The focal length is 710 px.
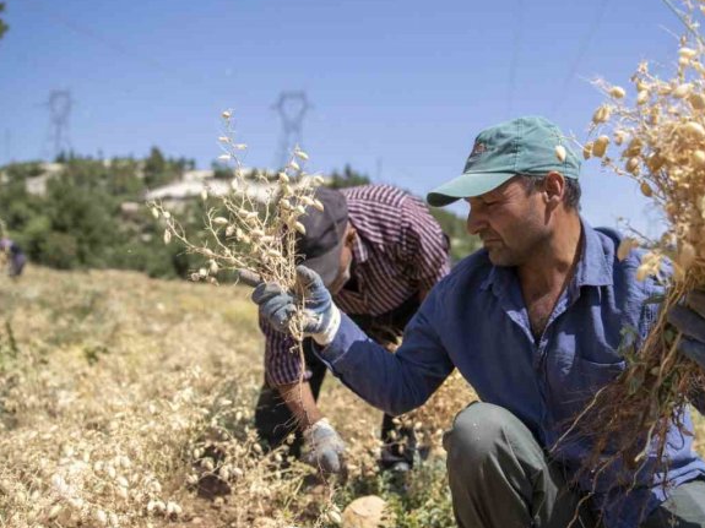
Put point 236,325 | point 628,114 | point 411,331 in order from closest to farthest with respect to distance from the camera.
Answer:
point 628,114 < point 411,331 < point 236,325

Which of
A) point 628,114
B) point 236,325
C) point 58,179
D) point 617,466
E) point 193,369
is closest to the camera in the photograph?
point 628,114

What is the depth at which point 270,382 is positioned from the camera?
3.22 m

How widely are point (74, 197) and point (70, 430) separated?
2323 cm

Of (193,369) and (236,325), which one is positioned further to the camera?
(236,325)

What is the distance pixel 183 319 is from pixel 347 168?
36125mm

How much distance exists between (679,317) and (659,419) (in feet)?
1.06

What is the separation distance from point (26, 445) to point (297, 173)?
1.55 metres

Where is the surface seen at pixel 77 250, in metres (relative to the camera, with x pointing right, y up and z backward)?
(-8.84, 0.43, -24.09)

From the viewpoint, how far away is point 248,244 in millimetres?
2497

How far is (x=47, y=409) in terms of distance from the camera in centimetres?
400

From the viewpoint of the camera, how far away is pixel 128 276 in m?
19.2

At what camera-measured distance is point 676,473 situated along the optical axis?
2106mm

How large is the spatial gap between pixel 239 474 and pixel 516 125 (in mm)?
1704

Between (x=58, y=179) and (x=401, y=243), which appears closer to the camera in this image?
(x=401, y=243)

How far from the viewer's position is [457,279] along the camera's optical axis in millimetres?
2535

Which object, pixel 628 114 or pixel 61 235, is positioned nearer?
pixel 628 114

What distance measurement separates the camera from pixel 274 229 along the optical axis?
2.44m

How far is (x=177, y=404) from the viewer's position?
2967mm

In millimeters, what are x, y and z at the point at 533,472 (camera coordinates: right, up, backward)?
(565, -650, -2166)

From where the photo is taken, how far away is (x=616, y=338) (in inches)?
84.4

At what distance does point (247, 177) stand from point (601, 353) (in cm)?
139

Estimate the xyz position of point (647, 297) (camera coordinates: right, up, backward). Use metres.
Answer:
(0.89, -0.10, -2.07)
